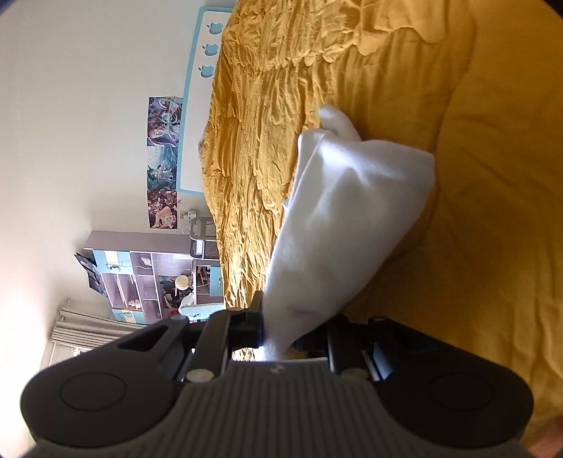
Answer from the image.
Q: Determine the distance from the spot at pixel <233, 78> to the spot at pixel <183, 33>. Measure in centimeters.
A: 65.1
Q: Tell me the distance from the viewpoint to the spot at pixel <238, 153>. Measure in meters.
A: 1.362
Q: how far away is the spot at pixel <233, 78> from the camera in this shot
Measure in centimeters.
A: 135.0
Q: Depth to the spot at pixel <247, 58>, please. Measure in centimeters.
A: 119.5
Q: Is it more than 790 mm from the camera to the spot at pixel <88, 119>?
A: yes
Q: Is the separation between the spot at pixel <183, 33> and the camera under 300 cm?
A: yes
